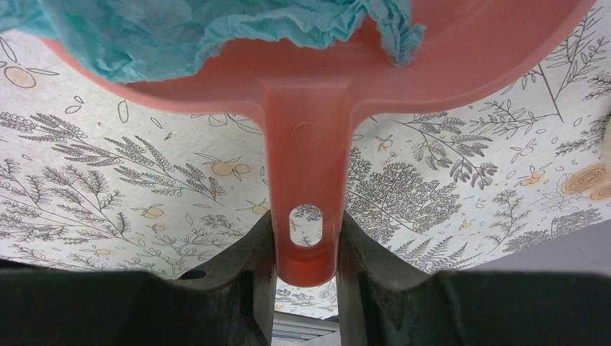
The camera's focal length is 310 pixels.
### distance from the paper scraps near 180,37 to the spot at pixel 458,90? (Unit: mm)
77

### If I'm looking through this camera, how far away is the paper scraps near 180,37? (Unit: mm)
78

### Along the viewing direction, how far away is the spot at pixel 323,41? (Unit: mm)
85

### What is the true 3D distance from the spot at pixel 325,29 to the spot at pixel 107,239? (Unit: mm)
211

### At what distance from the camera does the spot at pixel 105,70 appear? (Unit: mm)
75

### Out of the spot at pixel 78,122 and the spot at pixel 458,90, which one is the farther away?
spot at pixel 78,122

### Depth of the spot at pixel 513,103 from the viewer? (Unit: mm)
161

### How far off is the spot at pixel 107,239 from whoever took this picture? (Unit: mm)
214

